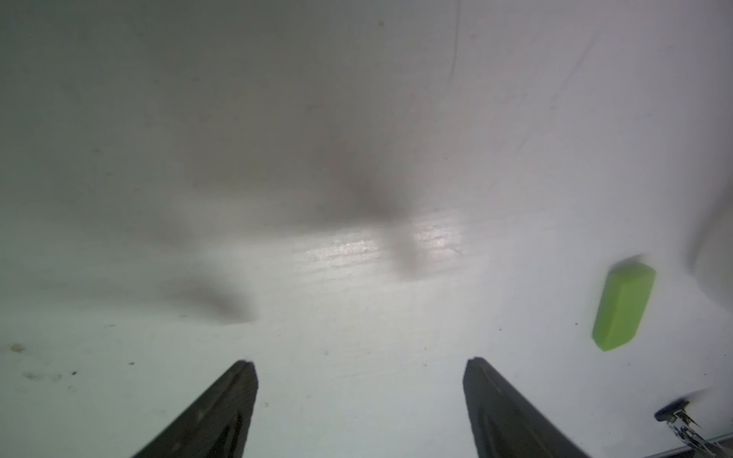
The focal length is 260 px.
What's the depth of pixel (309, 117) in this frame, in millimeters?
About 75 mm
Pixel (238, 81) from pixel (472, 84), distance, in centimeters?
About 6.7 cm
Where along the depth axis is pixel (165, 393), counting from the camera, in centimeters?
About 11.8 cm
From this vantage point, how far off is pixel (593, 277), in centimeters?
About 13.0 cm
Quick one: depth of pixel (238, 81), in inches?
About 2.7 in
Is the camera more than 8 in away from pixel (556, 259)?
No
